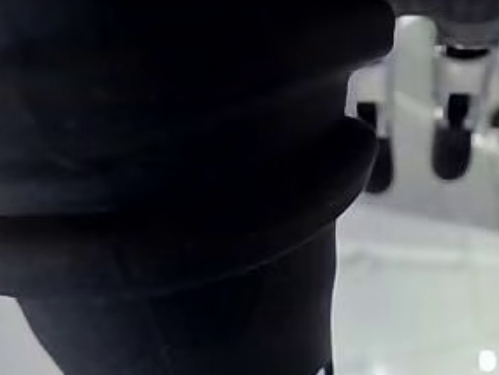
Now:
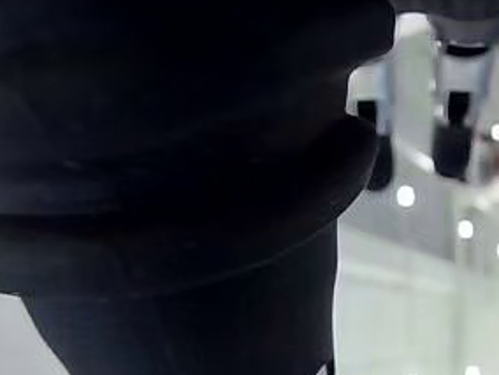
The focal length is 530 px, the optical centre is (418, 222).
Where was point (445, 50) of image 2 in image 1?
on the gripper
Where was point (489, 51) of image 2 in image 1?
on the gripper
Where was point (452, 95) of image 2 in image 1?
on the gripper
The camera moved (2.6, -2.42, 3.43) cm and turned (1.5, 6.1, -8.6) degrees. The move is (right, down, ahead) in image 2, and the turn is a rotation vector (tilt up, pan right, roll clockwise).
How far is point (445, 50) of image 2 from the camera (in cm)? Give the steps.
In image 1: it moves with the camera, so can't triangulate
Depth by eye ≈ 12.2 cm
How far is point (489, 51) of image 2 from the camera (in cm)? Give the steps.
In image 1: it moves with the camera, so can't triangulate
Depth by eye ≈ 12.3 cm
